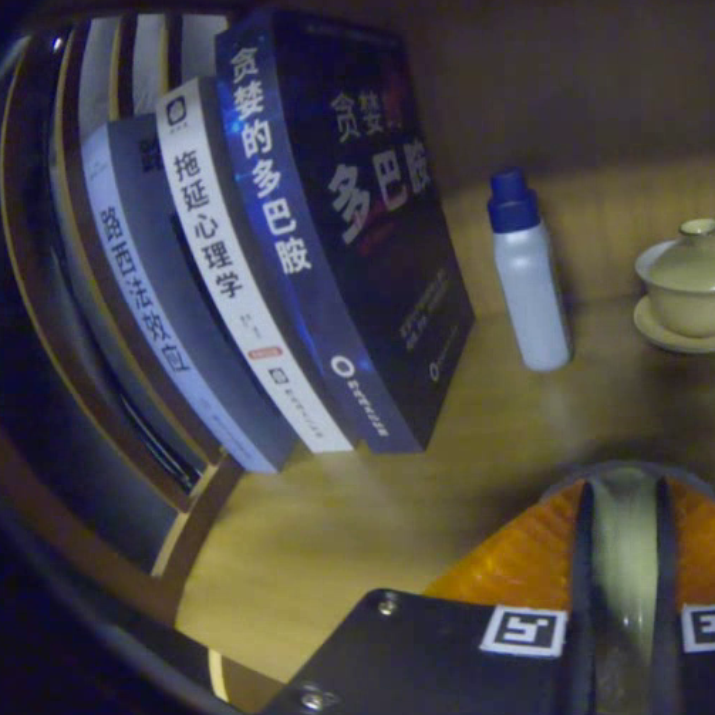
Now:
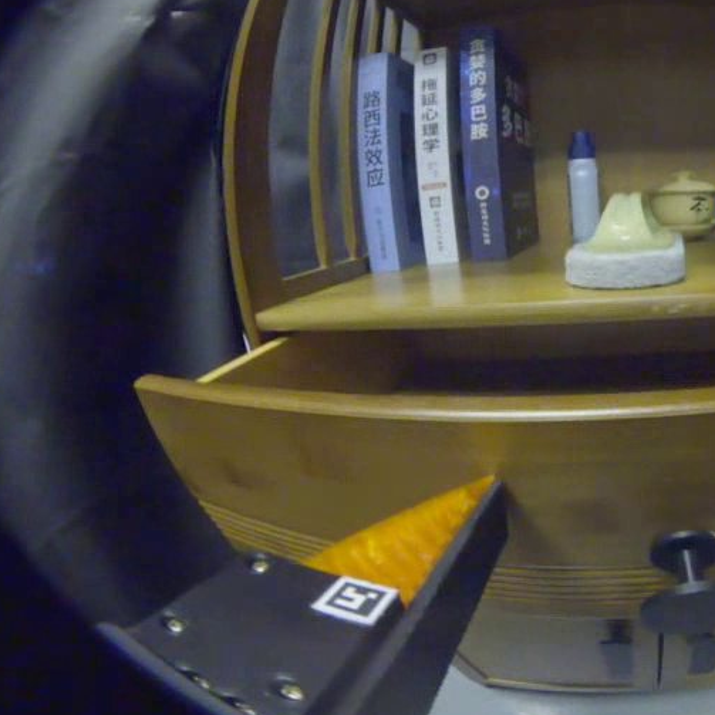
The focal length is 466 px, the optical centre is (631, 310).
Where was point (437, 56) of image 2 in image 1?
[186, 101]
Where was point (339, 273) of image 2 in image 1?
[212, 518]
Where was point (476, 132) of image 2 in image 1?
[290, 259]
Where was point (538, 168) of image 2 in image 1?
[450, 212]
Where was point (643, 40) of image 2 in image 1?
out of view
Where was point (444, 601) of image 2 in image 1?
on the gripper
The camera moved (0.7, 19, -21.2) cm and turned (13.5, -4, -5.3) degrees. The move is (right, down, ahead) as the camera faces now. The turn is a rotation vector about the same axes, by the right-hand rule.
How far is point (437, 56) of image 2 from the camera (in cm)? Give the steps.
In image 1: (186, 101)
Lens distortion: too large to triangulate
Depth ≈ 36.3 cm
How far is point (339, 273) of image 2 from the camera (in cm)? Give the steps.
In image 1: (212, 518)
Lens distortion: too large to triangulate
Depth ≈ 35.2 cm
